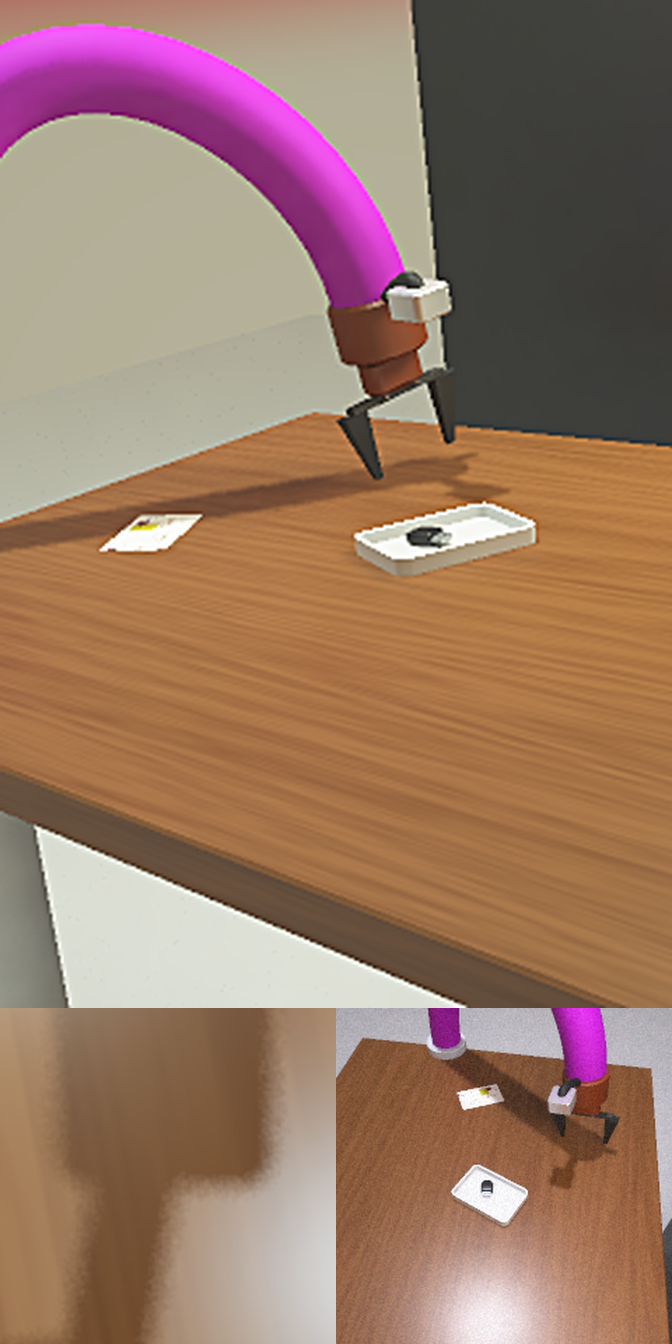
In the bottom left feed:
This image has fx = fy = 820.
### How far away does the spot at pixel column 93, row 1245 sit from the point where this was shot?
0.144m from the camera.

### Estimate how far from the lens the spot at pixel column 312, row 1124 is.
It's about 0.139m away.

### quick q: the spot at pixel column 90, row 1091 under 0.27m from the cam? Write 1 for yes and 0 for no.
1

